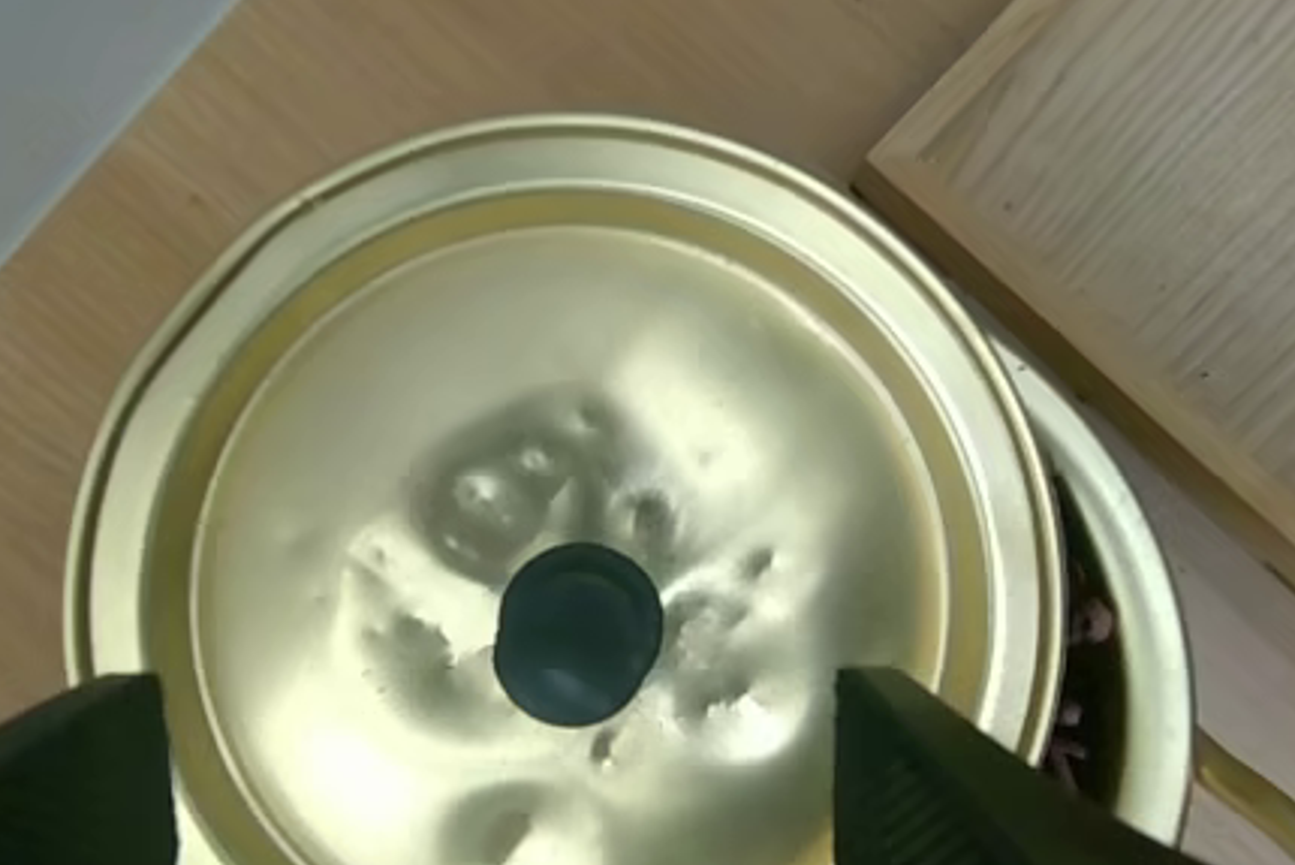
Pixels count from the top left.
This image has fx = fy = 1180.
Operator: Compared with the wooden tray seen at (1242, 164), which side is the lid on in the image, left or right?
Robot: left
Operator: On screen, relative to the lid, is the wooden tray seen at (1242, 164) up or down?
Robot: up
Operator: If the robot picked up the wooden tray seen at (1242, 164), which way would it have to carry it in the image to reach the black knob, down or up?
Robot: down
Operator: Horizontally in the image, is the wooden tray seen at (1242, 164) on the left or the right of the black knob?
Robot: right
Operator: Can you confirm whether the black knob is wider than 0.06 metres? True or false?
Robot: false
